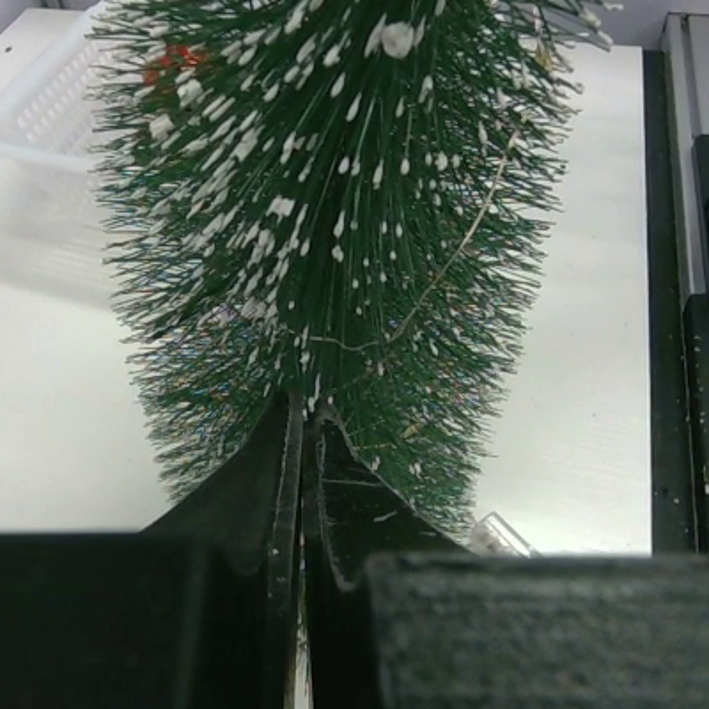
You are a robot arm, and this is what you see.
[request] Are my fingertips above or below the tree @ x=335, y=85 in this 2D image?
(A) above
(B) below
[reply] B
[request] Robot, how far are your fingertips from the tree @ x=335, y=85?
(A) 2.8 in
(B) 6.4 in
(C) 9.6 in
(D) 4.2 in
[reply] A
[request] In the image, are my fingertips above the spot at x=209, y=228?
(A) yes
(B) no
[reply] B
